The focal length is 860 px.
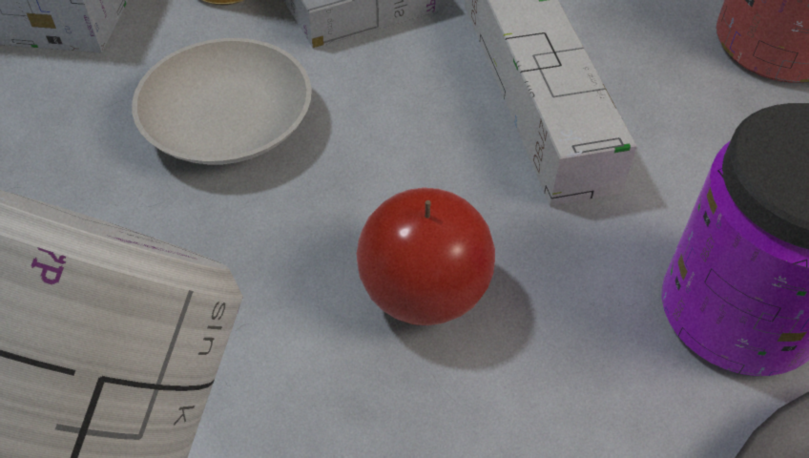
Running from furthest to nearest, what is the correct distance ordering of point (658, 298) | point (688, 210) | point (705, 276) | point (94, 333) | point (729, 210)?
point (688, 210)
point (658, 298)
point (705, 276)
point (729, 210)
point (94, 333)

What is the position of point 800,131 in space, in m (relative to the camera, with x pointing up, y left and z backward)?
(0.042, -0.169, -0.366)

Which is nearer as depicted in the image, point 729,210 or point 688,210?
point 729,210

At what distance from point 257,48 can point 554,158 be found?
0.205 m

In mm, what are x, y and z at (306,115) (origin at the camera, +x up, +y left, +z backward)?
(70, 61, -533)

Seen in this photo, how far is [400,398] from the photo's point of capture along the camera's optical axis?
414 mm

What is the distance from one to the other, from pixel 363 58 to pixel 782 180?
298mm

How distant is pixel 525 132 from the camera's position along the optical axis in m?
0.510

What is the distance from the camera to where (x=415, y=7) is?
0.584 m

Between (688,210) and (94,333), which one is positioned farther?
(688,210)

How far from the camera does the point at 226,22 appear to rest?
1.933ft

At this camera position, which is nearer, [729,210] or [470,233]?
[729,210]

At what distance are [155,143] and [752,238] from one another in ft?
1.047

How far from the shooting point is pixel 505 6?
0.536 metres

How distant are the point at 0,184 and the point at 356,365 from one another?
0.793 feet

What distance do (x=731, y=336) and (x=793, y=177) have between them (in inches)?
3.39

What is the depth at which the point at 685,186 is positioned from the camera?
49.8cm

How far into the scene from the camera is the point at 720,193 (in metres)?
0.368

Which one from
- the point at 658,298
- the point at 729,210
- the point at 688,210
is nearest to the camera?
the point at 729,210

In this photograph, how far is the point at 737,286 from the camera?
37.5 centimetres

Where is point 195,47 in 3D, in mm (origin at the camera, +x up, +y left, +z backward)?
(114, 132, -539)

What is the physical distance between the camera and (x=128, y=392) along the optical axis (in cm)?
19.5
